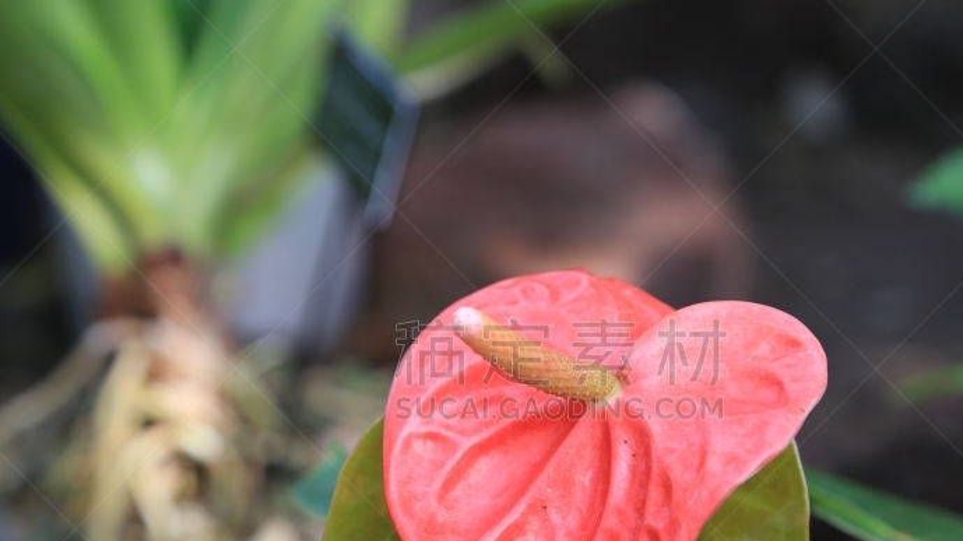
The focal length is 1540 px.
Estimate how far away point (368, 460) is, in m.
0.319
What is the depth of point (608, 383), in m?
0.313
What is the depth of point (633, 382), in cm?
30.8
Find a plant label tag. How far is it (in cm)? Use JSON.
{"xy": [368, 123], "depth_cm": 59.9}
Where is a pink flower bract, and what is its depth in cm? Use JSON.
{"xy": [586, 464], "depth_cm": 31.2}
